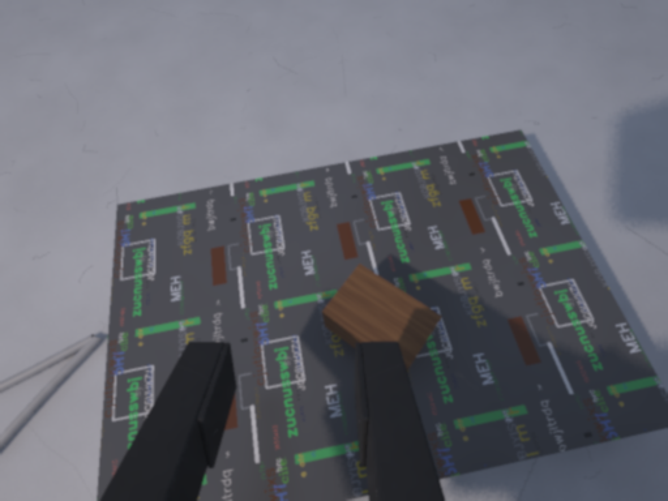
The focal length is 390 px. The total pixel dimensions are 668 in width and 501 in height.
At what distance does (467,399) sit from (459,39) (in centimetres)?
22.5

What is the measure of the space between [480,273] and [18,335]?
8.03 inches

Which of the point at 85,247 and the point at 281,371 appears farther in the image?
the point at 85,247

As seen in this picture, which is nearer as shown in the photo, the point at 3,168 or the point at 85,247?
the point at 85,247

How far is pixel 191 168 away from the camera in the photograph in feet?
0.712

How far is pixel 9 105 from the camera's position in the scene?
0.247m

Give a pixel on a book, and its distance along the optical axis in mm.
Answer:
(429, 235), 165 mm

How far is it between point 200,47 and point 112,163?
10.3cm

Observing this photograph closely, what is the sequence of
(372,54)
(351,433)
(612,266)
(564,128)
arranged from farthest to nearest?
1. (372,54)
2. (564,128)
3. (612,266)
4. (351,433)

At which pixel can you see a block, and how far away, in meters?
(379, 315), 0.132 meters

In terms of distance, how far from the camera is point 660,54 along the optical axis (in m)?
0.240

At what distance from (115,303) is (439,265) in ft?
0.430

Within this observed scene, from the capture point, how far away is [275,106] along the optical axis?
0.235 metres

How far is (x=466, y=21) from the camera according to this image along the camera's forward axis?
0.862 ft

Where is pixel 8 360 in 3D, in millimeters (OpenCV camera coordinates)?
(-143, 48, 173)

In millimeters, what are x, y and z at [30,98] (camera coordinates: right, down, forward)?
(-191, -96, 248)

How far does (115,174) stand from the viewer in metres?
0.218

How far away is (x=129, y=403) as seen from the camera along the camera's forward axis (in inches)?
5.53

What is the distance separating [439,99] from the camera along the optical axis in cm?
23.2
